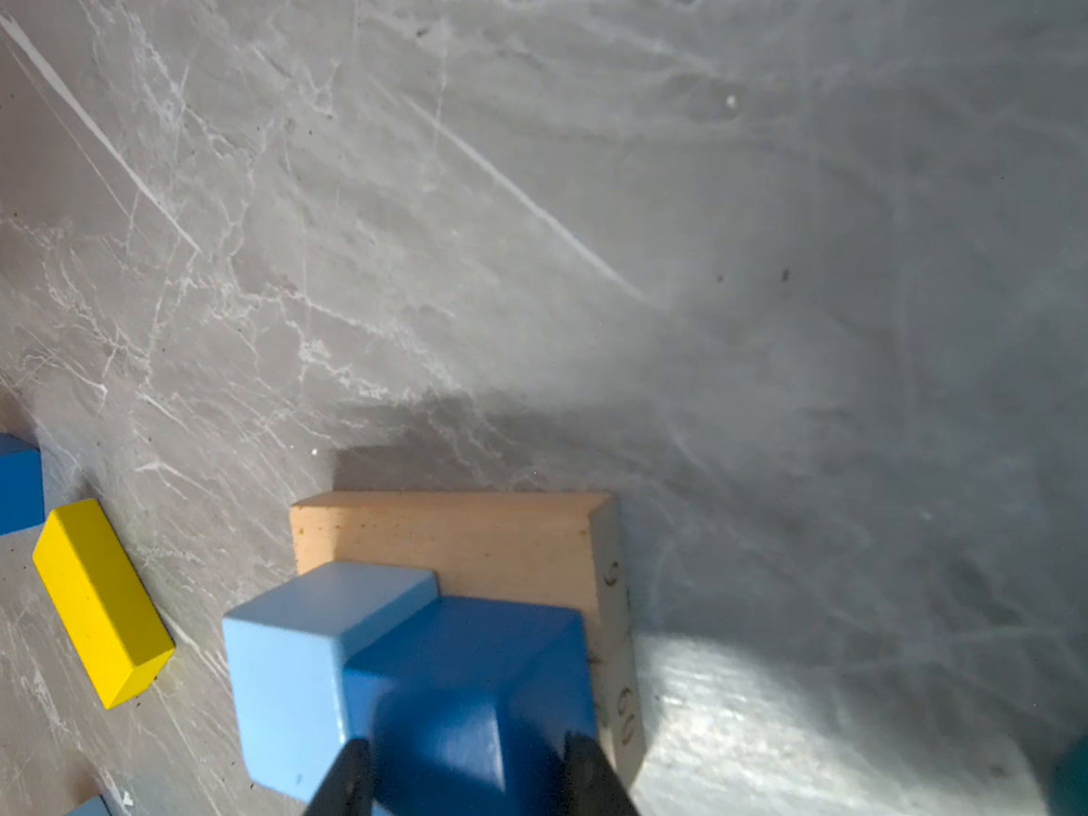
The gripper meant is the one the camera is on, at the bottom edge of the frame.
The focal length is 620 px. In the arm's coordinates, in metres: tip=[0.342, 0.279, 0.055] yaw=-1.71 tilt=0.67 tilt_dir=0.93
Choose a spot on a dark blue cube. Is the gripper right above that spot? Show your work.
Dark blue cube: pixel (467, 676)
Where the gripper would land: (462, 771)
Error right in the picture ~ 0.001 m
Error up in the picture ~ 0.014 m
Picture right, in the arm's axes = (cos(yaw), sin(yaw)) = (cos(-1.71), sin(-1.71)) = (-0.139, -0.990)
Picture up, in the arm's axes = (-sin(yaw), cos(yaw)) = (0.990, -0.139)
Move = error right * picture right + error up * picture up = 0.001 * (-0.139, -0.990) + 0.014 * (0.990, -0.139) = (0.014, -0.003) m
Target = tip + move = (0.342, 0.279) + (0.014, -0.003) = (0.356, 0.276) m
Length of the move = sqrt(0.014**2 + (-0.003)**2) = 0.014 m
Lined up (within 0.02 m)? 0.014 < 0.02, so yes
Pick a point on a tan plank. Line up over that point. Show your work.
Tan plank: pixel (467, 540)
Where the gripper would land: (462, 771)
Error right in the picture ~ -0.015 m
Error up in the picture ~ 0.024 m
Picture right, in the arm's axes = (cos(yaw), sin(yaw)) = (cos(-1.71), sin(-1.71)) = (-0.139, -0.990)
Picture up, in the arm's axes = (-sin(yaw), cos(yaw)) = (0.990, -0.139)
Move = error right * picture right + error up * picture up = -0.015 * (-0.139, -0.990) + 0.024 * (0.990, -0.139) = (0.026, 0.012) m
Target = tip + move = (0.342, 0.279) + (0.026, 0.012) = (0.368, 0.291) m
Length of the move = sqrt(0.026**2 + 0.012**2) = 0.029 m
Lined up to begin with (within 0.02 m)? 0.029 >= 0.02, so no
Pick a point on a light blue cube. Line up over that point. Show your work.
Light blue cube: pixel (293, 694)
Where the gripper would land: (462, 771)
Error right in the picture ~ -0.032 m
Error up in the picture ~ 0.004 m
Picture right, in the arm's axes = (cos(yaw), sin(yaw)) = (cos(-1.71), sin(-1.71)) = (-0.139, -0.990)
Picture up, in the arm's axes = (-sin(yaw), cos(yaw)) = (0.990, -0.139)
Move = error right * picture right + error up * picture up = -0.032 * (-0.139, -0.990) + 0.004 * (0.990, -0.139) = (0.008, 0.031) m
Target = tip + move = (0.342, 0.279) + (0.008, 0.031) = (0.350, 0.310) m
Length of the move = sqrt(0.008**2 + 0.031**2) = 0.032 m
Lined up to begin with (within 0.02 m)? 0.032 >= 0.02, so no
